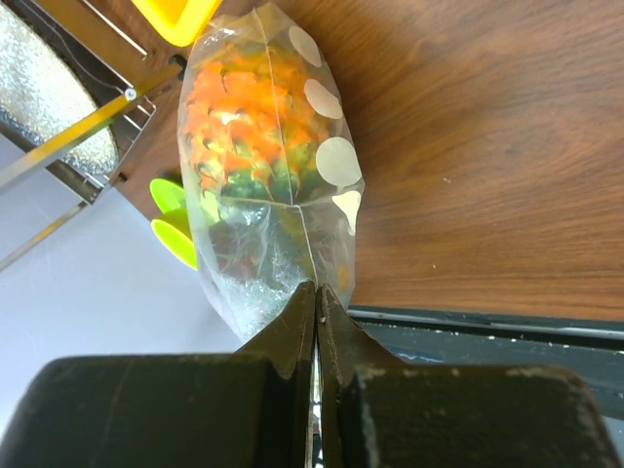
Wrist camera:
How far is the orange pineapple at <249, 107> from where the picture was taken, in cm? 21.0
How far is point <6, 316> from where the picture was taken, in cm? 64.3
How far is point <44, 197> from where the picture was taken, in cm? 68.7
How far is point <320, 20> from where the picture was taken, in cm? 24.6
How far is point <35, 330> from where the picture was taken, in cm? 66.5
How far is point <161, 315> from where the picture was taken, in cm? 79.7
